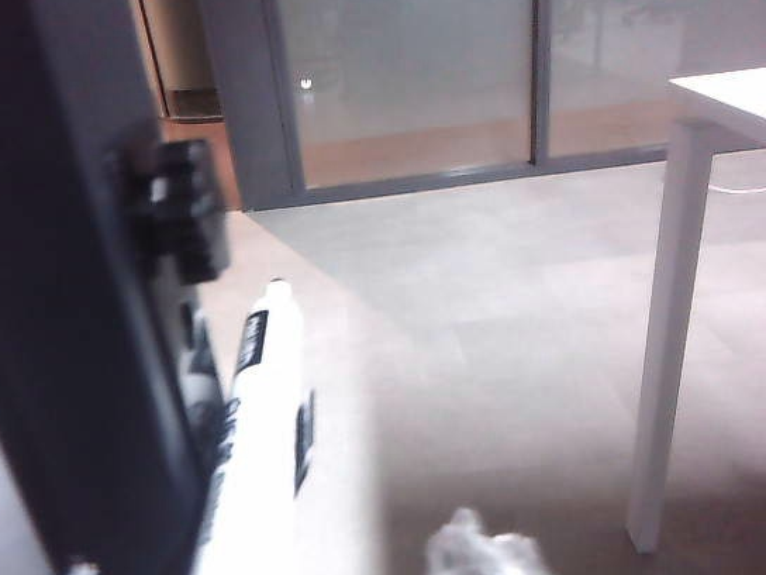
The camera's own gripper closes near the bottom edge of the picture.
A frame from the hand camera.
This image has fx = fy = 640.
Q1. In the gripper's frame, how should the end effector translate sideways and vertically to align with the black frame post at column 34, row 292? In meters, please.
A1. left by 0.033, up by 0.037

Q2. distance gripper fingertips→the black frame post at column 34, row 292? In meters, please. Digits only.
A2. 0.052

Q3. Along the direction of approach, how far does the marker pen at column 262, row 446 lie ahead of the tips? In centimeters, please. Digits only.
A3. 3.0

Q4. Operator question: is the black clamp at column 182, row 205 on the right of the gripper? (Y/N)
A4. N

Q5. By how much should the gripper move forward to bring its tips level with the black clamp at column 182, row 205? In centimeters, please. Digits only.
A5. 2.7

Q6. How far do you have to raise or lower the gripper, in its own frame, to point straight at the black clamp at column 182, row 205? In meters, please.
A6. up by 0.046

